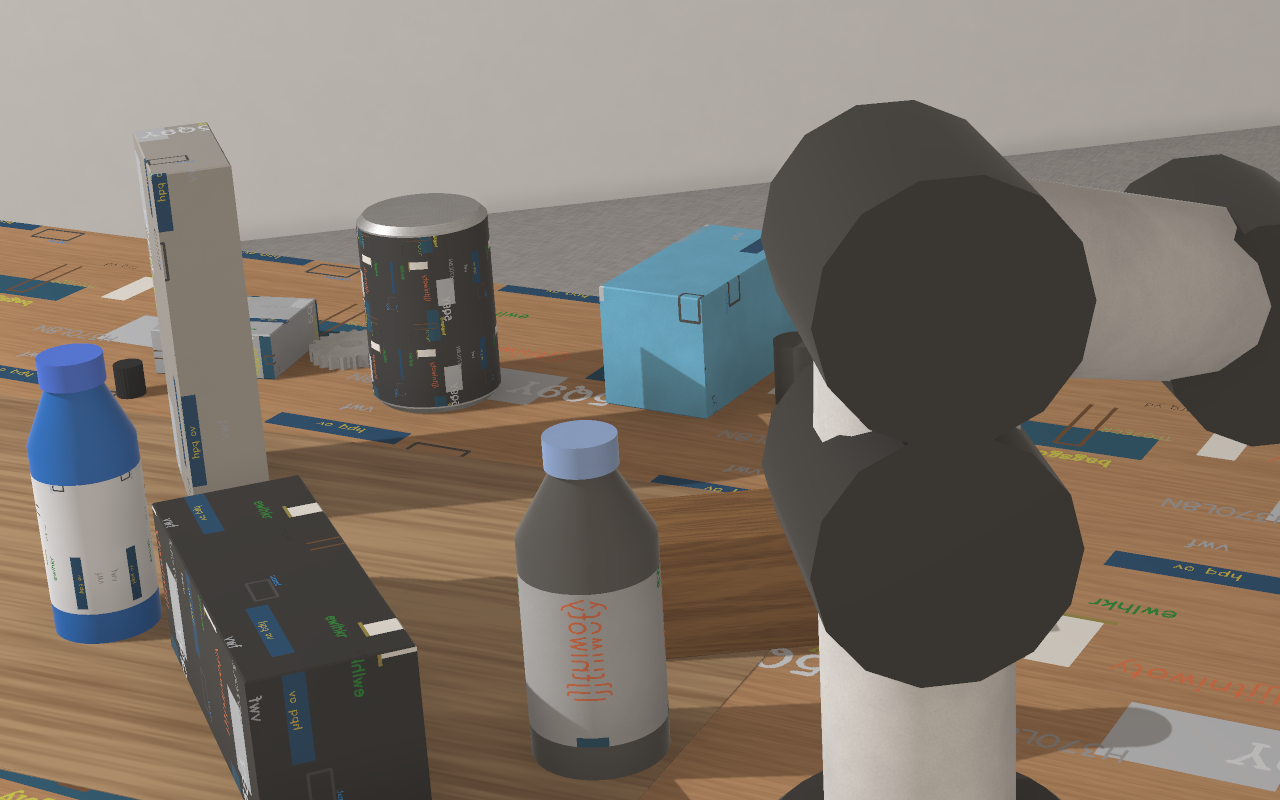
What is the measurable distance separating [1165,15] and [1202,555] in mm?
3730

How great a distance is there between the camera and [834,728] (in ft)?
2.67

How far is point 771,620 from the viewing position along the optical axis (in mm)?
1050

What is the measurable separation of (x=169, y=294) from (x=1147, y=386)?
538mm

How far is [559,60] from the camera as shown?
4.46m

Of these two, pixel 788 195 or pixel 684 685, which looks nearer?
pixel 788 195

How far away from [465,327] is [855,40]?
3334 millimetres

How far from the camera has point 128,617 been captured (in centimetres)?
109.9

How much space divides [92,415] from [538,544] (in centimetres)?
25.3

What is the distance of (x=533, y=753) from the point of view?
0.98 meters

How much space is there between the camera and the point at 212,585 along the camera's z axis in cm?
98.0

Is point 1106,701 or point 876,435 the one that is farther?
point 1106,701

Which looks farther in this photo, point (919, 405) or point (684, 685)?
point (684, 685)

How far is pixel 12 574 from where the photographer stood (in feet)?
3.86

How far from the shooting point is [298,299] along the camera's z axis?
4.811 feet

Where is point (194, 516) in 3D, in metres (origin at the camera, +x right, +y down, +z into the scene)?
(-0.195, 0.051, 1.048)

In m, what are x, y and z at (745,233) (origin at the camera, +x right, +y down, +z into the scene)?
(0.062, -0.098, 1.401)
